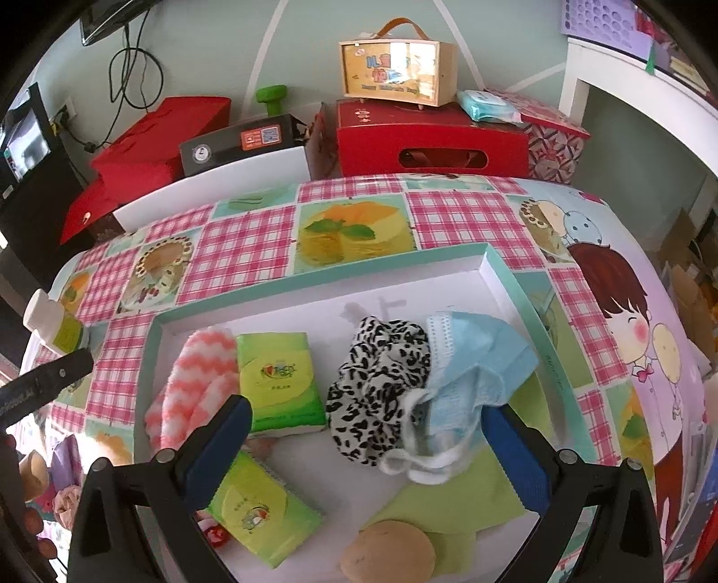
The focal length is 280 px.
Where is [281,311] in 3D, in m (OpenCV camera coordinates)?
(-0.066, -0.004, 0.213)

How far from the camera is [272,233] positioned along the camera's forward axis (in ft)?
0.885

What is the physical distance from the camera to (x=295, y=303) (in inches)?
8.40

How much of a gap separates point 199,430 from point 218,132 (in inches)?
16.04

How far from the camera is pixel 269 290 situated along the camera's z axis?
19.8 centimetres

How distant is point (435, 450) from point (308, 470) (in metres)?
0.080

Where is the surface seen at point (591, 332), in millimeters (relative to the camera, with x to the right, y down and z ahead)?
(201, 14, 182)

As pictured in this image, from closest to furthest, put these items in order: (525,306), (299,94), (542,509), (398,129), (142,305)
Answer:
(542,509) < (525,306) < (142,305) < (398,129) < (299,94)

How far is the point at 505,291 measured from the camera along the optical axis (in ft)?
0.630

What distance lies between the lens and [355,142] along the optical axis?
1.156 ft

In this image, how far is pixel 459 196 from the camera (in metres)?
0.282

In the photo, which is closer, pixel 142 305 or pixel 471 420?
pixel 471 420

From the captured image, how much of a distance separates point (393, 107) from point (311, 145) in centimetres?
18.5

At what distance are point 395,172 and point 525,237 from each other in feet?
0.756

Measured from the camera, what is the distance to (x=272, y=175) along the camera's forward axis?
1.136 feet

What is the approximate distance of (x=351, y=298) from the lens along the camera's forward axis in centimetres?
21.5

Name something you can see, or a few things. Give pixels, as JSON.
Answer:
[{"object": "pale green wall", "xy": [310, 54]}]

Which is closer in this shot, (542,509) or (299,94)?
(542,509)
